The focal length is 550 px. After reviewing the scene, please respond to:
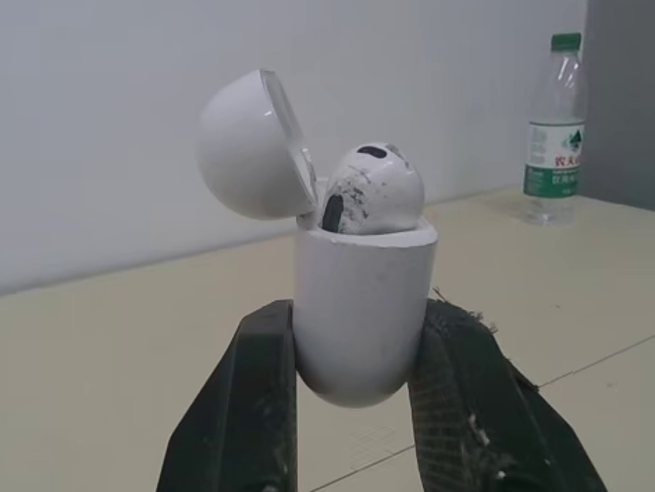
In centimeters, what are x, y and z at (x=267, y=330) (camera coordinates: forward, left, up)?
(8.1, 0.9, -1.3)

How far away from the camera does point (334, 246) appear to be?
0.07 meters

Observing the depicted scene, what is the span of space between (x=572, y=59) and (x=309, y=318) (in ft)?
2.18

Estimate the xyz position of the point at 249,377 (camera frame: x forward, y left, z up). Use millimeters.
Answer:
(70, 10, -17)

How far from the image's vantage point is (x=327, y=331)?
0.08 m

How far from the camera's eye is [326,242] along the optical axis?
0.08 m

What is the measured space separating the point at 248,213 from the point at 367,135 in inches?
25.15

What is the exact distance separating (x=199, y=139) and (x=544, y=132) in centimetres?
65.2

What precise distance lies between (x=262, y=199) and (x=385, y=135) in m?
0.66

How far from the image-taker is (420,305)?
82 millimetres

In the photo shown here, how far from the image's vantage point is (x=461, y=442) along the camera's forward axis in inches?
2.56

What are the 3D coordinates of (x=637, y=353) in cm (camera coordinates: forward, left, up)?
(39.4, -22.2, -7.8)

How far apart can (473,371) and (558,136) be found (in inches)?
25.64

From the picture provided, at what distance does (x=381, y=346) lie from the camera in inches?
3.14

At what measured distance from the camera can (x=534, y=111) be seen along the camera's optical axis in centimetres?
66.8

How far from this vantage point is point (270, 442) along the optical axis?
0.200 ft

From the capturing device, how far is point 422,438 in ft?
0.27
